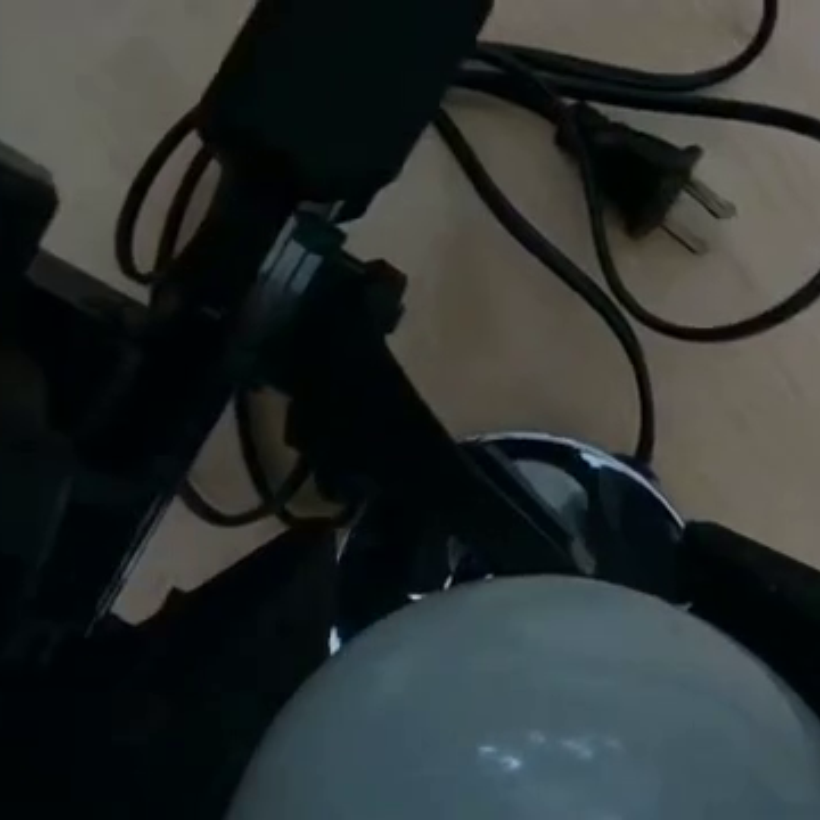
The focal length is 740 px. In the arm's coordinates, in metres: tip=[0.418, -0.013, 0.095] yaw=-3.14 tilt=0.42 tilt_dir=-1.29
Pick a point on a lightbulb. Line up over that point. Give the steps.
Lightbulb: at (554, 707)
Where the gripper would land: (514, 539)
Error right in the image ≈ 0.004 m
Error up in the image ≈ -0.007 m
Image right, in the arm's axes = (cos(yaw), sin(yaw)) = (cos(-3.14), sin(-3.14)) = (-1.000, -0.002)
Image up, in the arm's axes = (-sin(yaw), cos(yaw)) = (0.002, -1.000)
Move = error right * image right + error up * image up = 0.004 * (-1.000, -0.002) + (-0.007) * (0.002, -1.000) = (-0.004, 0.007) m
Goal = tip + move = (0.418, -0.013) + (-0.004, 0.007) = (0.414, -0.006) m
Distance to move = sqrt((-0.004)^2 + 0.007^2) = 0.008 m
Lined up already (within 0.02 m)? 0.008 < 0.02, so yes
